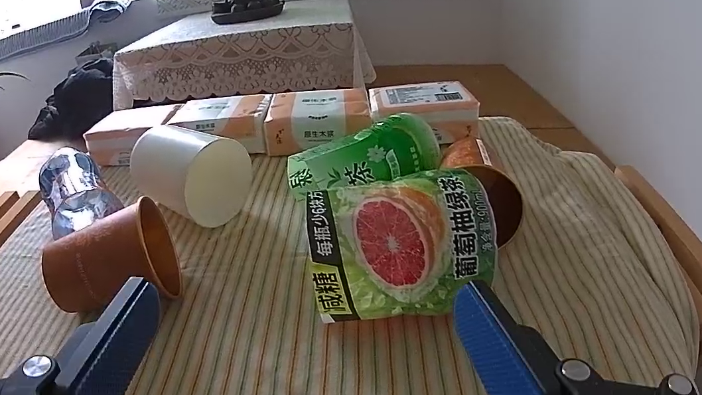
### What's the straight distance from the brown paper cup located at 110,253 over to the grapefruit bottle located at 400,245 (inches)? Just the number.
6.8

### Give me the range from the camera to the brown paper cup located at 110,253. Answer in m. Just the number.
0.233

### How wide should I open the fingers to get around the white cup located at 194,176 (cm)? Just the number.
7.0

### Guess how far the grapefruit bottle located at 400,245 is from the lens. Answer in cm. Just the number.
19.9

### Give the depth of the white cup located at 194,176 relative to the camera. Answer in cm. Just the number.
30.9

